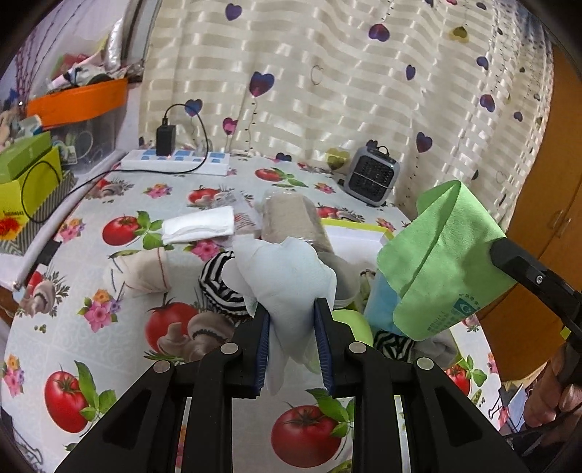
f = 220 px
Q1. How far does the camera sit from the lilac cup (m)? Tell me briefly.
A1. I don't see the lilac cup anywhere in the frame.

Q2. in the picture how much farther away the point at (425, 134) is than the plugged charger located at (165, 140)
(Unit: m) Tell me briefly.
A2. Around 0.142 m deeper.

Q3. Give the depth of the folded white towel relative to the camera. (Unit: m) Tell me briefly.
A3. Somewhere near 0.263 m.

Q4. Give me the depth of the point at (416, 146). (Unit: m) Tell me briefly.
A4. Roughly 0.575 m from the viewpoint.

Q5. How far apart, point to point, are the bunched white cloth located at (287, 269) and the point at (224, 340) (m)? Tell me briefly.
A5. 0.139 m or so.

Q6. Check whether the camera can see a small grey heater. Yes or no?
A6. yes

